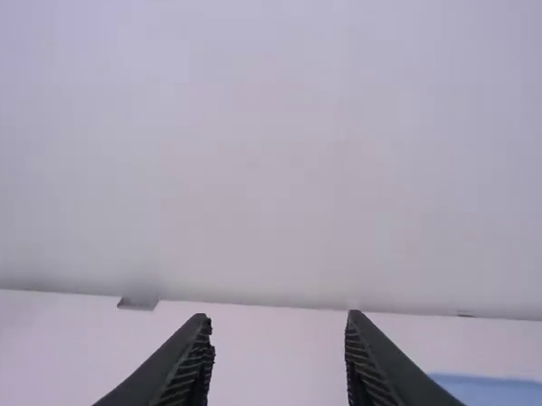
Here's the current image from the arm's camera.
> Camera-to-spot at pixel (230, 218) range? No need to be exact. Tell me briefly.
58cm.
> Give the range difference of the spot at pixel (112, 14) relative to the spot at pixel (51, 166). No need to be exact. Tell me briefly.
Estimated -8cm.
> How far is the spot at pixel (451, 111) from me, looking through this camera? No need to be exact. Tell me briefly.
Around 51cm.
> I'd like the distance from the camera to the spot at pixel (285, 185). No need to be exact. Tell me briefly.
56cm.
